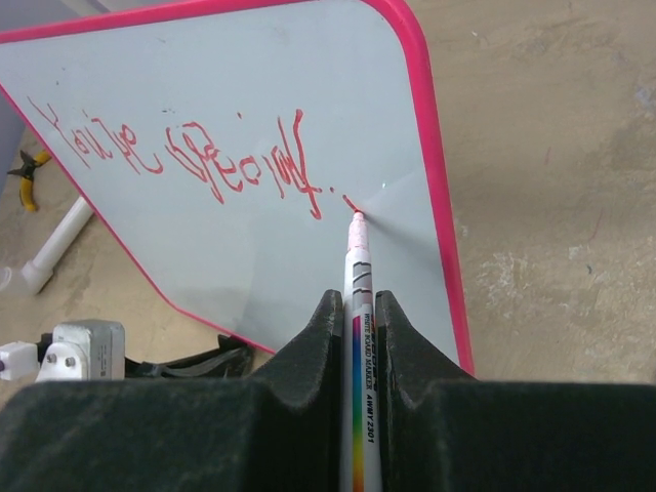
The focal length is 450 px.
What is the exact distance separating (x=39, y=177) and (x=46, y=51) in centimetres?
61.0

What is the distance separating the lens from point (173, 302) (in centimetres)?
45.8

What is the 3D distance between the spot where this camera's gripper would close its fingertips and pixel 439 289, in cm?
6.5

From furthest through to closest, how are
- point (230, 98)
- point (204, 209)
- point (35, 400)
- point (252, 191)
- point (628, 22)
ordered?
1. point (628, 22)
2. point (204, 209)
3. point (252, 191)
4. point (230, 98)
5. point (35, 400)

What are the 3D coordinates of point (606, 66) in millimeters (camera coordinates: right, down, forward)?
(235, -152, 356)

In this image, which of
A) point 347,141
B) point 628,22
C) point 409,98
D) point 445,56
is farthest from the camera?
point 445,56

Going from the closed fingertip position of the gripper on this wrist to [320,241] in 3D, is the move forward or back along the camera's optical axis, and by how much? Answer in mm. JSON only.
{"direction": "forward", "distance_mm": 78}

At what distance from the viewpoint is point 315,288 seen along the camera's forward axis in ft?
0.865

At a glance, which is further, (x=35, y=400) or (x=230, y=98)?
(x=230, y=98)

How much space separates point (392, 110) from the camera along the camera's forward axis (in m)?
0.148

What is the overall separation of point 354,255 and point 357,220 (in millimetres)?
33

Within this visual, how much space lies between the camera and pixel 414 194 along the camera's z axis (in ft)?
0.551

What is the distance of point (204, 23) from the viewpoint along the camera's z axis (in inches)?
6.79

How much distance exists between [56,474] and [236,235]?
0.810 feet

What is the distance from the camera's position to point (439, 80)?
1.441 ft

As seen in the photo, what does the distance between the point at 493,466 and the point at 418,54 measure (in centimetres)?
12.5

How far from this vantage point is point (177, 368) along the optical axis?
1.185 feet

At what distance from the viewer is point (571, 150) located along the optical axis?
347 millimetres

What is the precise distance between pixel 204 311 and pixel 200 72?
268mm

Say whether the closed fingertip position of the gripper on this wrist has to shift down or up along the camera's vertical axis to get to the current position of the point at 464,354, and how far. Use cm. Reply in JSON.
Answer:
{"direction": "down", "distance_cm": 2.7}

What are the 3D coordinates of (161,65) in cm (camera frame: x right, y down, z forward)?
(-7.4, -8.1, 20.7)

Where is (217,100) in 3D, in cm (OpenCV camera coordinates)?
(-4.7, -6.3, 19.9)

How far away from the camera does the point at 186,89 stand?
208mm

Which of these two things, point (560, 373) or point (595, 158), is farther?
point (595, 158)

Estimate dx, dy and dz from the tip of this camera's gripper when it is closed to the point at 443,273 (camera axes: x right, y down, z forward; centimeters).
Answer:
(3.9, -1.6, 4.3)

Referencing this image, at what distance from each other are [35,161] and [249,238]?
690 mm
